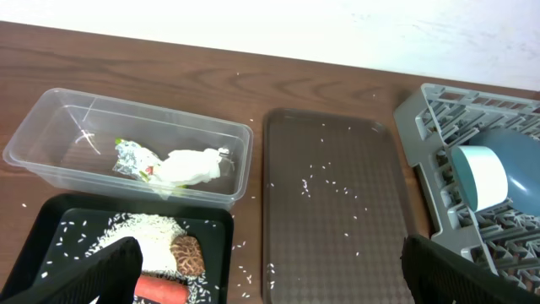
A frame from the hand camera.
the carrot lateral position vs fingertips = 0.148m to the left.
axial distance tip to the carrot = 0.173m.
